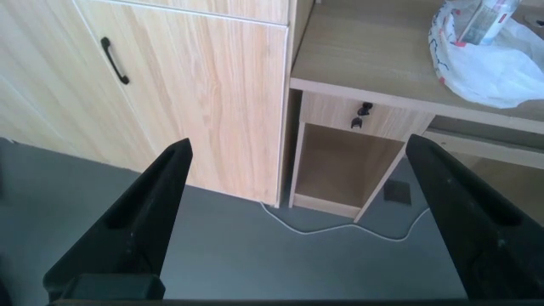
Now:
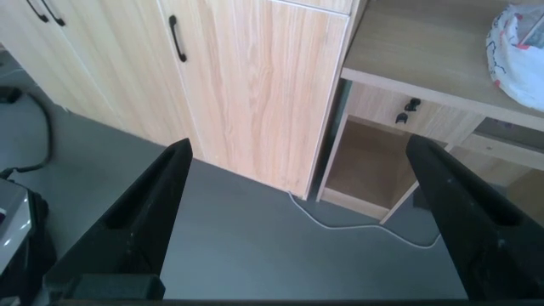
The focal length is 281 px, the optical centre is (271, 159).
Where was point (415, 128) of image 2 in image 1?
[371, 131]
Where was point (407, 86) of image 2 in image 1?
[357, 91]
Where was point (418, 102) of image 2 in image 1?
[370, 106]
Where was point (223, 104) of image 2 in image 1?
[177, 123]
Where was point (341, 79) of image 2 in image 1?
[291, 89]
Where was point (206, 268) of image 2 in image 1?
[182, 292]
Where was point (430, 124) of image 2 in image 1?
[385, 126]
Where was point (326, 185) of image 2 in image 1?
[296, 191]
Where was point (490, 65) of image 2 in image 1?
[434, 62]
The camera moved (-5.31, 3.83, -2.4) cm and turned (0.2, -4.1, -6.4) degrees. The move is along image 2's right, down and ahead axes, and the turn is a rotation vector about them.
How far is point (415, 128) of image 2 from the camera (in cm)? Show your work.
Same point in image 1: (371, 131)
Lens distortion: small
Corrected for the turn = (371, 131) rotated by (-0.2, 4.1, 6.4) degrees = (397, 144)
Shift in x = 397 - 415 = -18 px
Pixels from centre = 397 - 271 = 126 px
Depth = (focal length · move right - pixels from centre · move ahead) / shift = (281 · (-5.31) - 126 · (-2.4)) / (-18) = (-1492.11 - (-302.4)) / (-18) = -1189.71 / (-18) = 66.1 cm
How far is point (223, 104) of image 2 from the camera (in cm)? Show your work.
Same point in image 1: (177, 123)
Lens distortion: small
Corrected for the turn = (177, 123) rotated by (-0.2, 4.1, 6.4) degrees = (203, 116)
Shift in x = 203 - 223 = -20 px
Pixels from centre = 203 - 271 = -68 px
Depth = (focal length · move right - pixels from centre · move ahead) / shift = (281 · (-5.31) - (-68) · (-2.4)) / (-20) = (-1492.11 - 163.2) / (-20) = -1655.31 / (-20) = 82.8 cm
